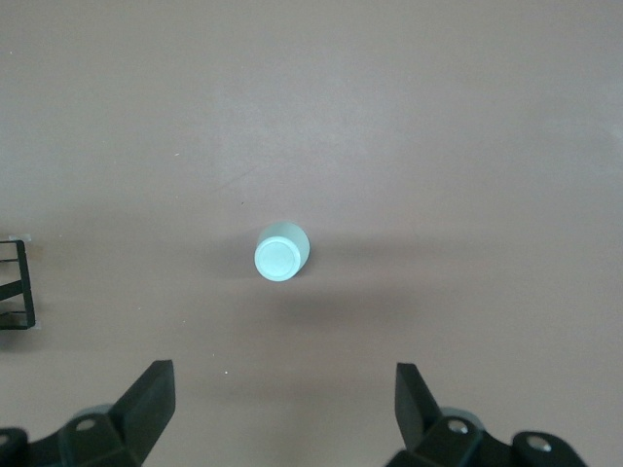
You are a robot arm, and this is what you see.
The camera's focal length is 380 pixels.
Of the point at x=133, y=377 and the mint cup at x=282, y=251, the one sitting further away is the point at x=133, y=377.
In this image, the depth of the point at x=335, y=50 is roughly 504 mm.
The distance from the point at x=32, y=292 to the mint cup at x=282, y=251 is 396 mm.
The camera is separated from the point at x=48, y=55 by 506 mm.
